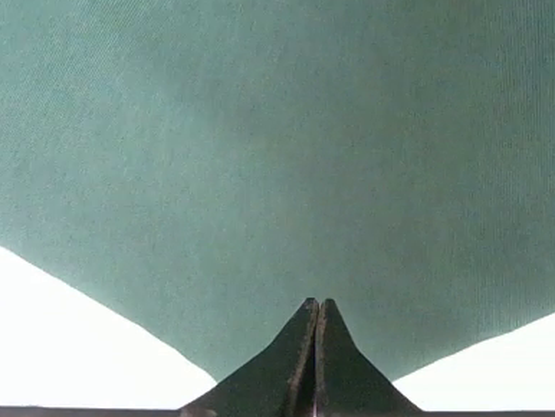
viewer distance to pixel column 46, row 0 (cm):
14.8
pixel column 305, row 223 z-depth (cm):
17.5
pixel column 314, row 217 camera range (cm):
17.2
